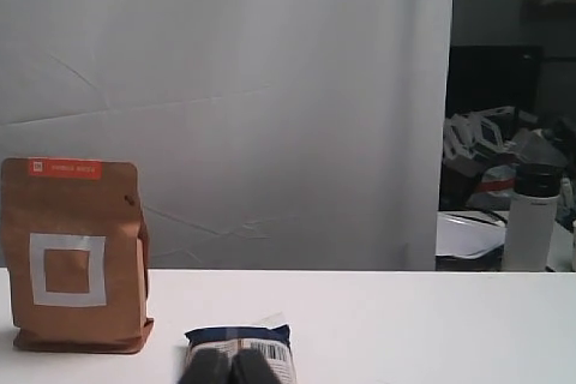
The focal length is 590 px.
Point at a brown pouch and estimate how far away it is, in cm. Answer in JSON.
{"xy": [73, 232], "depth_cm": 54.4}
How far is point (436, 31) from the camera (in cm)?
87.3
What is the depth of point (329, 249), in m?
1.028
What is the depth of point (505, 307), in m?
0.639
